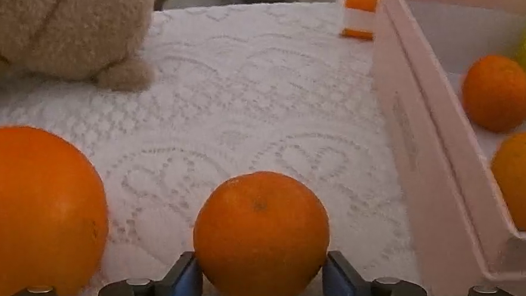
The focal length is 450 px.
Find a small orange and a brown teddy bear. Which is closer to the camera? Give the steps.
Small orange: at (262, 229), depth: about 12.9 cm
Brown teddy bear: at (30, 0), depth: about 21.9 cm
Comparison: 12.9 < 21.9
Answer: small orange
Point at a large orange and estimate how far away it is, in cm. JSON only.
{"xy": [17, 213], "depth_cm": 13.0}
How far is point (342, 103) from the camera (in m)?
0.26
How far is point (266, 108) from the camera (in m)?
0.26
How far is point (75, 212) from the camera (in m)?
0.14
